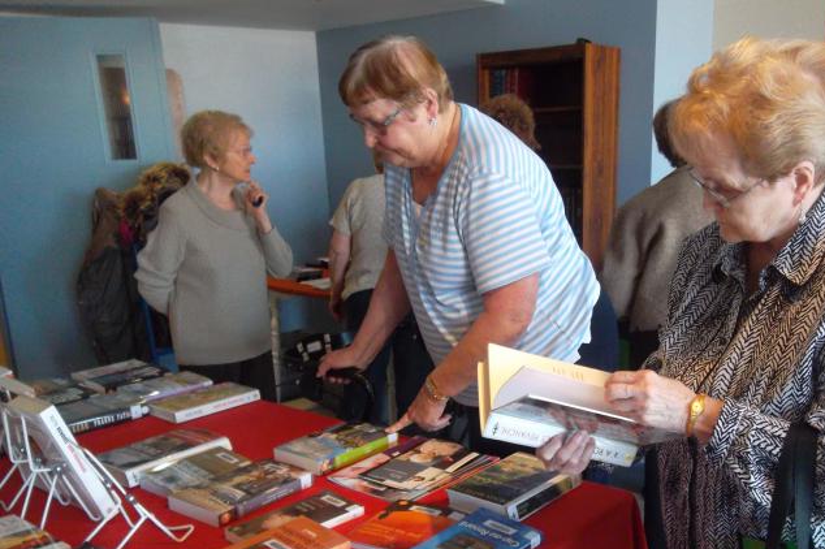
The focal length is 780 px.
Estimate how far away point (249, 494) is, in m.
1.392
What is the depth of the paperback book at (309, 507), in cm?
131.4
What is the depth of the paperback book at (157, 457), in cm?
159.0
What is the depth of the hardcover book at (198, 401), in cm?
192.6
